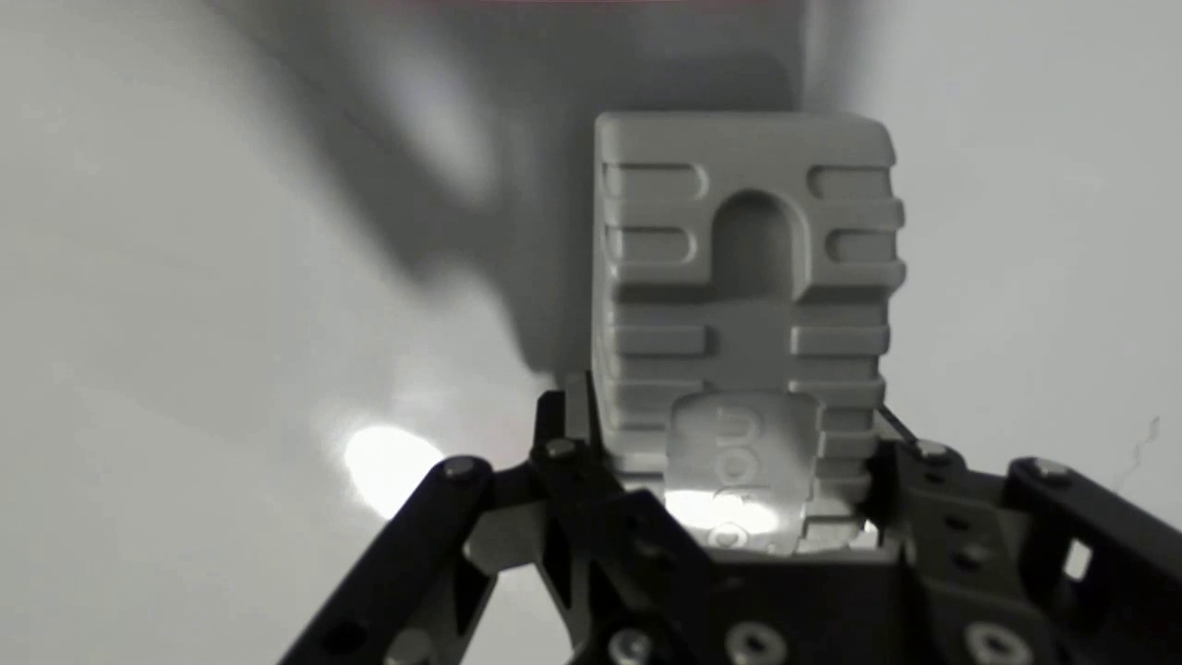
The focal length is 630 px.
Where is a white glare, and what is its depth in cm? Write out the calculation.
Location: (391, 458)
Edges: (358, 493), (408, 433)
Apparent size = sqrt((408 - 358)^2 + (493 - 433)^2) = 78 px
Actual size ≈ 2.3 cm
Depth = focal length * actual size / apparent size = 630 * 2.3 / 78 = 18.6 cm
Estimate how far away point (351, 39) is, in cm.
12.7
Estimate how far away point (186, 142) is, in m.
0.13
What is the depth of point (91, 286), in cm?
13.7
